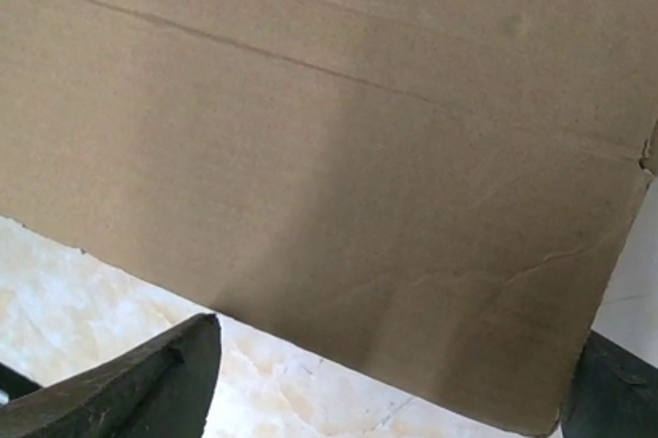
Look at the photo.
Input: How far must I push the gripper forward so the fingertips line up with the box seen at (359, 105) (centimeters)?
Output: 2.2
Input: Which direction and how far sideways to align the fingertips with the box (centimeters)?
Output: left 0.3
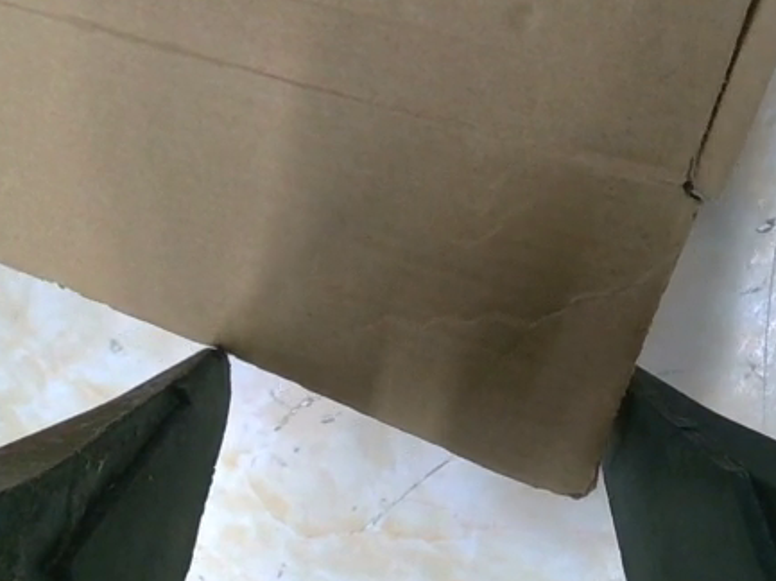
Input: How far must I push the gripper forward so the fingertips line up with the box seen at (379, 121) (centimeters)?
Output: 1.9
Input: Which direction and how far sideways to align the fingertips with the box (centimeters)?
Output: left 0.3
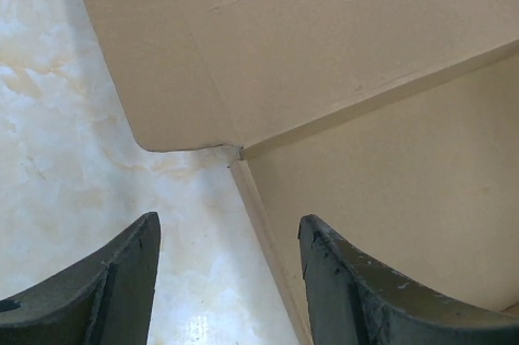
Input: How far must I push the gripper forward so the fingertips line up with the box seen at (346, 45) (centimeters)?
Output: 15.3
Input: Which direction and how far sideways to align the fingertips with the box (centimeters)?
Output: right 7.0
